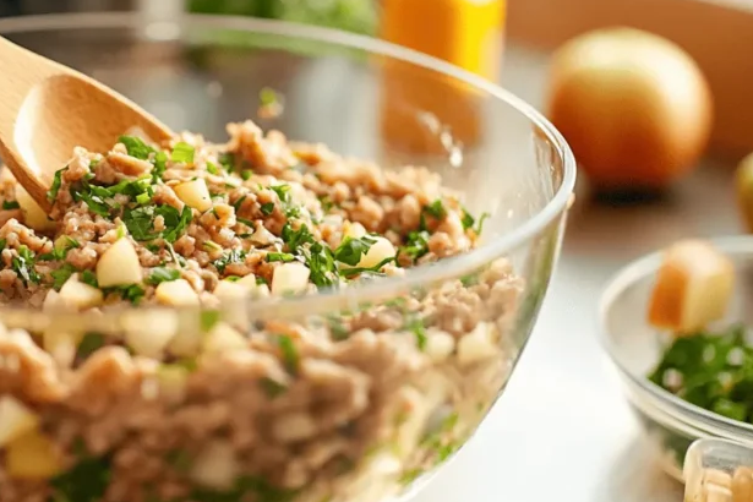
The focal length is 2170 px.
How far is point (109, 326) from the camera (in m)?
0.551
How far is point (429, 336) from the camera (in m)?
0.591
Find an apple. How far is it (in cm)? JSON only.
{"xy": [629, 108], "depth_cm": 95.2}
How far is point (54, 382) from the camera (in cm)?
55.9
